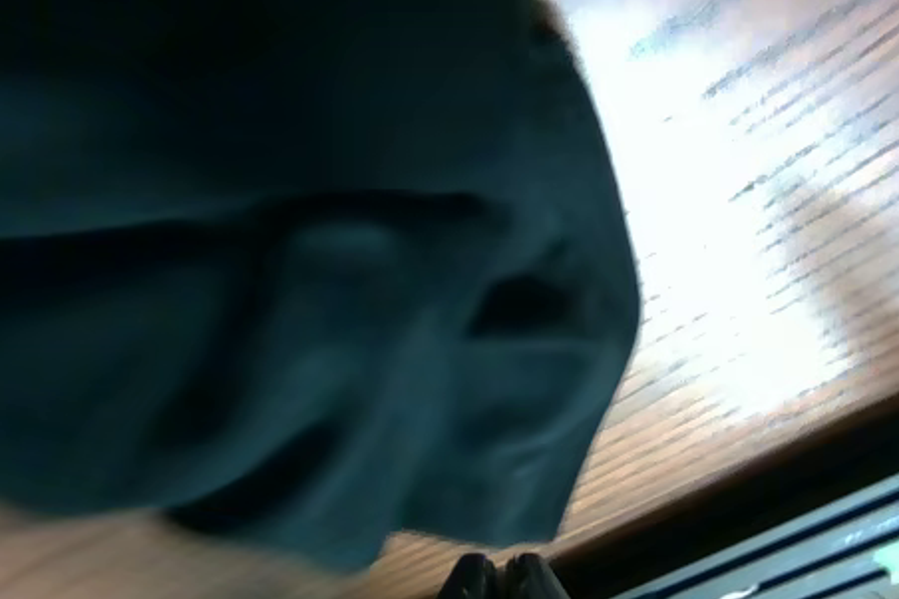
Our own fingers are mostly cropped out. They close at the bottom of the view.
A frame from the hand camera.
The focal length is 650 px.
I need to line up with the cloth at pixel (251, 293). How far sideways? 2.1 inches to the left
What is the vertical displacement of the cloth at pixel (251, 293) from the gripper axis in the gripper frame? 0.9 inches up
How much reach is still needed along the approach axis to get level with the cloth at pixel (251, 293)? about 2.4 inches
